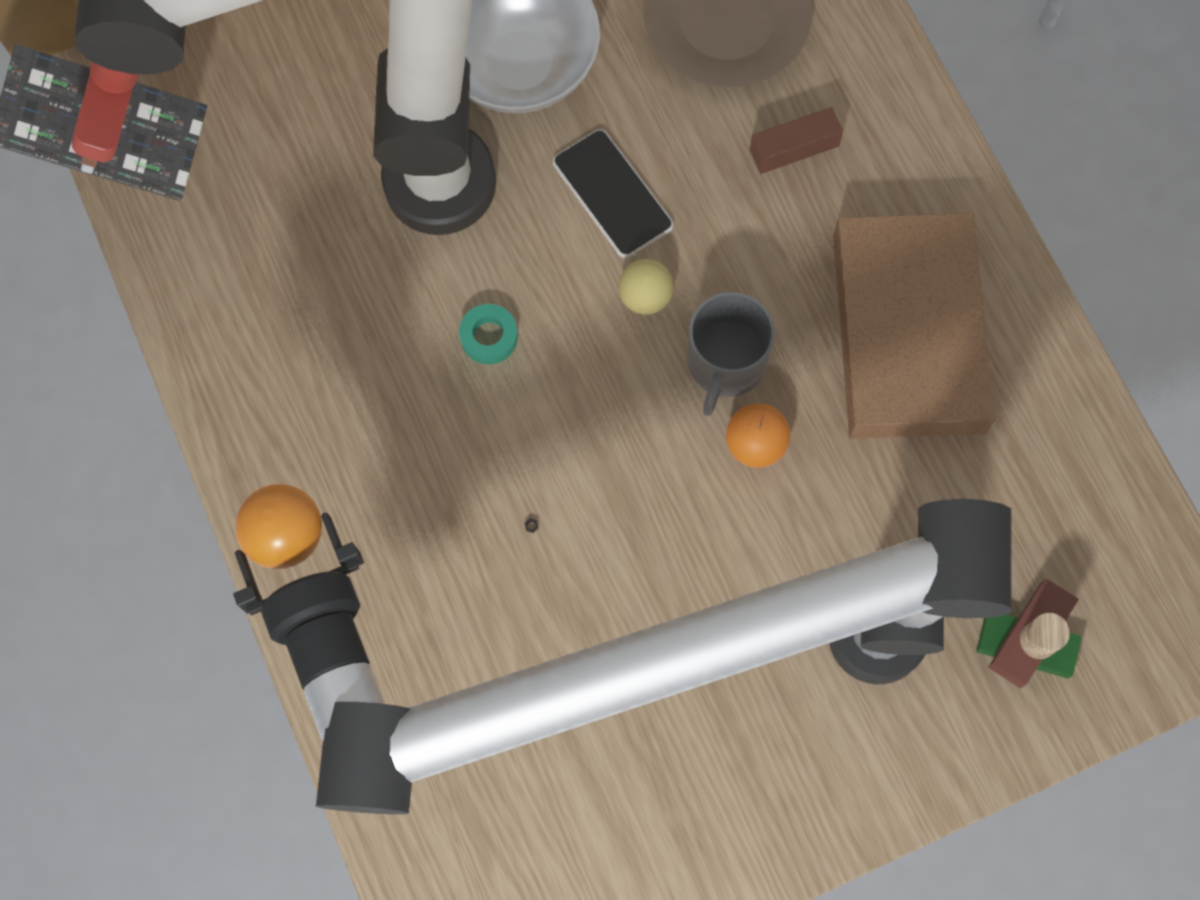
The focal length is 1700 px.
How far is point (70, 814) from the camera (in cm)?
257.8
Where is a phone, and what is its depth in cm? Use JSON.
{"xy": [613, 193], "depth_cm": 180.6}
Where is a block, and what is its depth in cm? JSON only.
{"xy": [1011, 648], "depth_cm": 162.4}
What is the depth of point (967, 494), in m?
1.72
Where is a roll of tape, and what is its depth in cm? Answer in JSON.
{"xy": [480, 319], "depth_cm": 176.0}
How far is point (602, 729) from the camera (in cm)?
165.7
